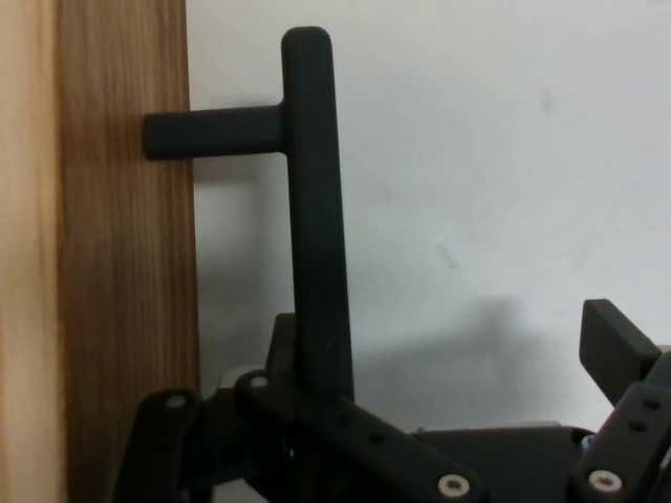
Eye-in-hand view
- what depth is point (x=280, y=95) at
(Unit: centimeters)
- Approximately 24.5 cm.
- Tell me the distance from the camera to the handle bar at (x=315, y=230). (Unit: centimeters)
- Approximately 16.3 cm.
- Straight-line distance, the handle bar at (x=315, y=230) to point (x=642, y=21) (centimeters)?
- Approximately 16.5 cm.
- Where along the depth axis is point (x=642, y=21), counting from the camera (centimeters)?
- Approximately 24.1 cm.
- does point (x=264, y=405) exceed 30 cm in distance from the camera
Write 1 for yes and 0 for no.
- 0
